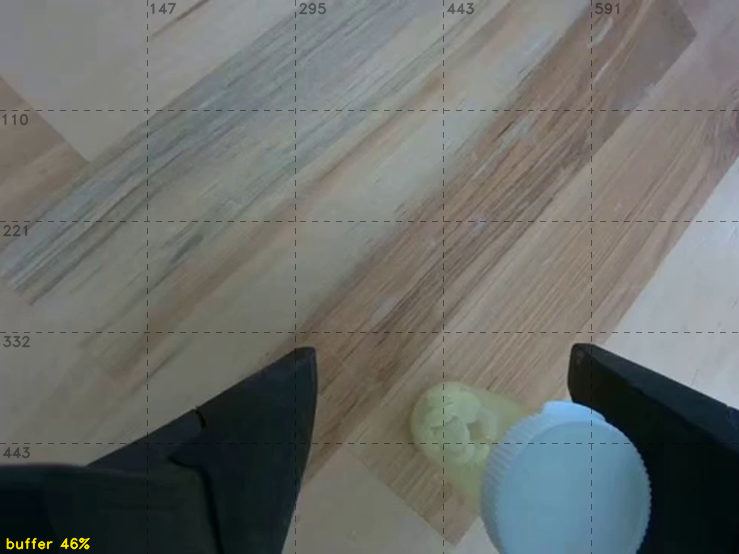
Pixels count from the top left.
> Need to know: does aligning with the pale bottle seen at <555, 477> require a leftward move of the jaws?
No
